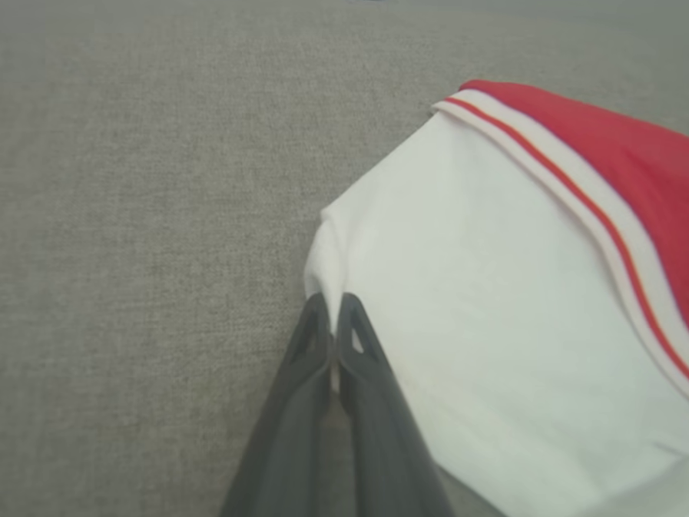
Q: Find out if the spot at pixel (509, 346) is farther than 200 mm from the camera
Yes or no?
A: no
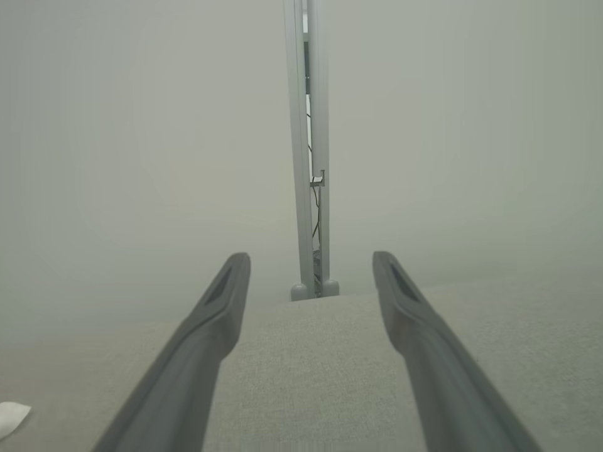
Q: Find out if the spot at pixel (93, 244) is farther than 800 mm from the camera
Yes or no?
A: no
